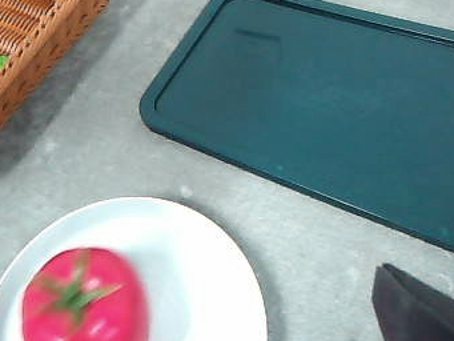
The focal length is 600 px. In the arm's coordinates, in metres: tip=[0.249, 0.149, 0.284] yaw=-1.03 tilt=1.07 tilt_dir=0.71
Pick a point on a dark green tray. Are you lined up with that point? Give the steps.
Dark green tray: at (354, 108)
Going straight down, the gripper lands: below the image
Offset right in the image ≈ 0.077 m
Offset up in the image ≈ 0.234 m
Image right, in the arm's axes = (cos(yaw), sin(yaw)) = (cos(-1.03), sin(-1.03)) = (0.515, -0.857)
Image up, in the arm's axes = (-sin(yaw), cos(yaw)) = (0.857, 0.515)
Move = offset right × image right + offset up × image up = 0.077 × (0.515, -0.857) + 0.234 × (0.857, 0.515) = (0.240, 0.055) m
Goal = tip + move = (0.249, 0.149) + (0.240, 0.055) = (0.489, 0.204) m
Length of the move = √(0.240² + 0.055²) = 0.246 m
Lined up (within 0.02 m)? 0.246 ≥ 0.02, so no
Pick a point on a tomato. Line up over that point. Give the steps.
Tomato: at (84, 320)
Going straight down, the gripper lands: below the image
Offset right in the image ≈ -0.098 m
Offset up in the image ≈ 0.076 m
Image right, in the arm's axes = (cos(yaw), sin(yaw)) = (cos(-1.03), sin(-1.03)) = (0.515, -0.857)
Image up, in the arm's axes = (-sin(yaw), cos(yaw)) = (0.857, 0.515)
Move = offset right × image right + offset up × image up = -0.098 × (0.515, -0.857) + 0.076 × (0.857, 0.515) = (0.015, 0.123) m
Goal = tip + move = (0.249, 0.149) + (0.015, 0.123) = (0.264, 0.272) m
Length of the move = √(0.015² + 0.123²) = 0.124 m
Lined up before the move (within 0.02 m)? 0.124 ≥ 0.02, so no
